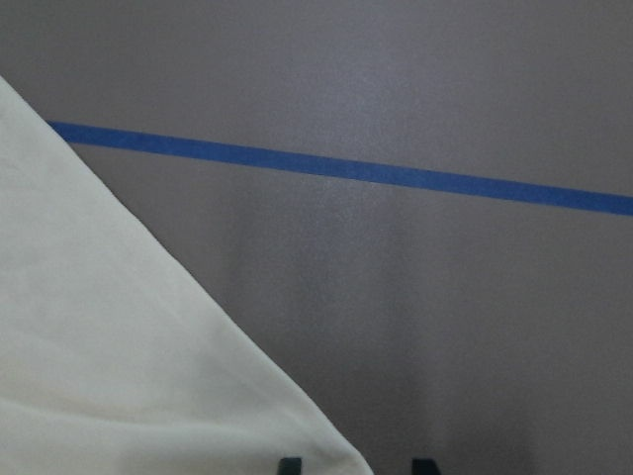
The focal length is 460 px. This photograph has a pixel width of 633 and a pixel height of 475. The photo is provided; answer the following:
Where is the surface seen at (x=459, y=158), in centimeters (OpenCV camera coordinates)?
(6.7, -3.6, 21.6)

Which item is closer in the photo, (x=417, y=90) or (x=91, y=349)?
(x=91, y=349)

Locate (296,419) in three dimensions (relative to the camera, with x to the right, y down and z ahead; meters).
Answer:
(-0.008, 0.066, 0.164)

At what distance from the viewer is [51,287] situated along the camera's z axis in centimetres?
18.3

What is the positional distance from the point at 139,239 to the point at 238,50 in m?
0.114

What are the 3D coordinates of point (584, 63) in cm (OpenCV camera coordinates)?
(14.2, -9.2, 24.4)

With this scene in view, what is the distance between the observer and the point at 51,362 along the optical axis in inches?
6.75

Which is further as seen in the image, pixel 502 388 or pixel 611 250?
pixel 611 250

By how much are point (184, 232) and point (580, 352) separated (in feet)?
0.554

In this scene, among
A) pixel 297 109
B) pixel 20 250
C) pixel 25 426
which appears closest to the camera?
pixel 25 426

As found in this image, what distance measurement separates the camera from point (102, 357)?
173mm

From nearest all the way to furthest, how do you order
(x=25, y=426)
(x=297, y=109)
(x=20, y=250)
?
(x=25, y=426) < (x=20, y=250) < (x=297, y=109)

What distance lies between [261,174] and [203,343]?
0.079 m

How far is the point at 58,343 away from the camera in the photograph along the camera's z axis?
0.571ft

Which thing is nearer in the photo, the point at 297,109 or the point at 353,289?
the point at 353,289

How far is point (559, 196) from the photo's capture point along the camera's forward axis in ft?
0.688

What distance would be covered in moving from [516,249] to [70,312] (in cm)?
18.6

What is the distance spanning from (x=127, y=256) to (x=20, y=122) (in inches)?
3.60

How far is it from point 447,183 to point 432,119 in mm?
36

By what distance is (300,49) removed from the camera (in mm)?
241

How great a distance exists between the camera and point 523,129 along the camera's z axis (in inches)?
8.84

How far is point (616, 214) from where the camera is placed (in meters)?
0.207

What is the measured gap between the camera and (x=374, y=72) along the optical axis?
0.236 meters
